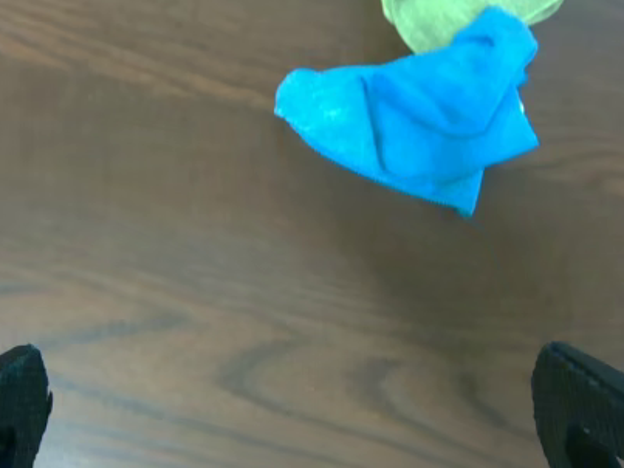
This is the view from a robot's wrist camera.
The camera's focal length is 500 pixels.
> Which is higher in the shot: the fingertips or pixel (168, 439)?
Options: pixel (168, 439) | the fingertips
the fingertips
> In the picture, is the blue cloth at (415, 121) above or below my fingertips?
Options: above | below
above
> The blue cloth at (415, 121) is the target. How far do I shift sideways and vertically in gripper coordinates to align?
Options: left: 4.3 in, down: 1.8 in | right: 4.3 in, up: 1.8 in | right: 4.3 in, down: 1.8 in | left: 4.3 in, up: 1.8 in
right: 4.3 in, down: 1.8 in
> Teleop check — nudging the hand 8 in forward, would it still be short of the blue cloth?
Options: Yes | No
Yes
